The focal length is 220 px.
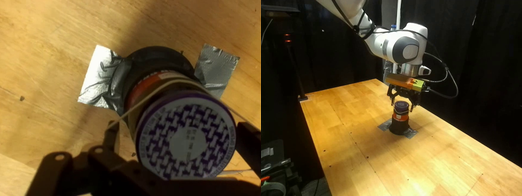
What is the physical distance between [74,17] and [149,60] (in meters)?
0.09

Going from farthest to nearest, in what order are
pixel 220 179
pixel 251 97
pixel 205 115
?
pixel 251 97 → pixel 205 115 → pixel 220 179

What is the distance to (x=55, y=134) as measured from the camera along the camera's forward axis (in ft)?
0.90

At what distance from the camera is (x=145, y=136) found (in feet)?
0.45

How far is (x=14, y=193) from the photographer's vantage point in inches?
11.60

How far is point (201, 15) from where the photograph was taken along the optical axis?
24.6cm

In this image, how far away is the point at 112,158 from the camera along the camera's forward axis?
10.8 centimetres

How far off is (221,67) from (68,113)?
19.6 centimetres

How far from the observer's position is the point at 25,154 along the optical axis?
280 mm

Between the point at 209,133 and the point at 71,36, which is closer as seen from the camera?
the point at 209,133

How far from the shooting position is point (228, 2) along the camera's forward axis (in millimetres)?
244

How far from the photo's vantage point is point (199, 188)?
3.53 inches

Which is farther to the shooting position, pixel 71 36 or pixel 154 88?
pixel 71 36

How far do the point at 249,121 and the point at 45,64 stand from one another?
10.53 inches

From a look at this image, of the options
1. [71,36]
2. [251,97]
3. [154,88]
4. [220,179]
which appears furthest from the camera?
[251,97]

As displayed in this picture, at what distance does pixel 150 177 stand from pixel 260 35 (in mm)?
248

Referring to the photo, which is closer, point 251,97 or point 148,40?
point 148,40

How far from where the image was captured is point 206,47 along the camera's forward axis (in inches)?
10.10

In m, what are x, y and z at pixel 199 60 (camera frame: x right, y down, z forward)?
(0.084, -0.045, 0.260)

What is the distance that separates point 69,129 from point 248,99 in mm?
232

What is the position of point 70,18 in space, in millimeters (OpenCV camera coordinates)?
(-65, -86, 240)

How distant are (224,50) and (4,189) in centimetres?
33.1

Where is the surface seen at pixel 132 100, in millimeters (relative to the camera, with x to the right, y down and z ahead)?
(2, 2, 182)
